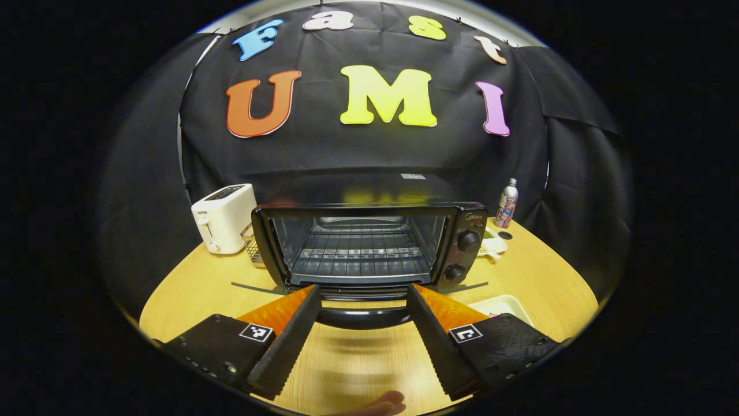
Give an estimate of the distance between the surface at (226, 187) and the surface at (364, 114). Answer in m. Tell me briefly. Going straight from the surface at (226, 187) to the surface at (364, 114) covers 0.552 m.
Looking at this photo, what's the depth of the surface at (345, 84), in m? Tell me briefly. Measured from the camera, the surface at (345, 84) is 0.515 m away.
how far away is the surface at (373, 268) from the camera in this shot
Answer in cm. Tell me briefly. The surface at (373, 268) appears at a camera distance of 31.6 cm.
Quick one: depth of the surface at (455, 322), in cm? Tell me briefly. The depth of the surface at (455, 322) is 7.9 cm.
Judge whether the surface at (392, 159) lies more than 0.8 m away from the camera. no
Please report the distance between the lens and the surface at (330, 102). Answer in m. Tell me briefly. The camera sees the surface at (330, 102) at a depth of 0.536 m.
